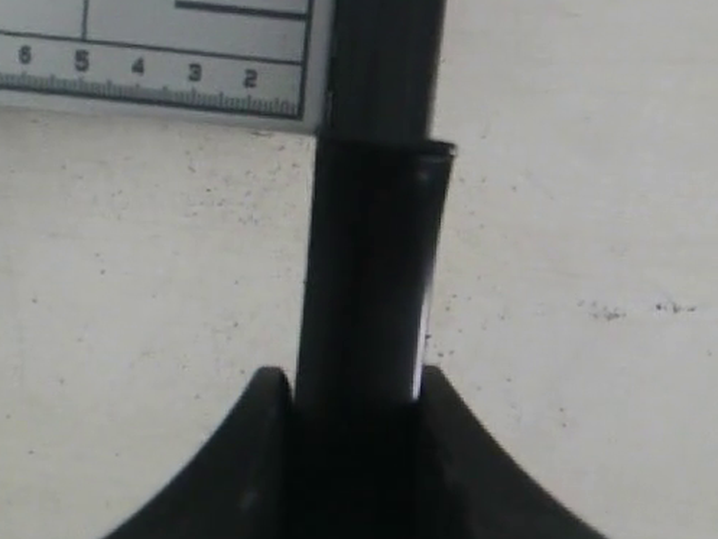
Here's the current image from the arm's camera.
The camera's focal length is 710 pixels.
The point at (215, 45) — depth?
4.7in
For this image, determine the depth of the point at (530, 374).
6.6in
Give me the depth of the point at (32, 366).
6.6in
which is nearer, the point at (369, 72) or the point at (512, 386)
the point at (369, 72)
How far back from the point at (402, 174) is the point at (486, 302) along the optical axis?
2.9in
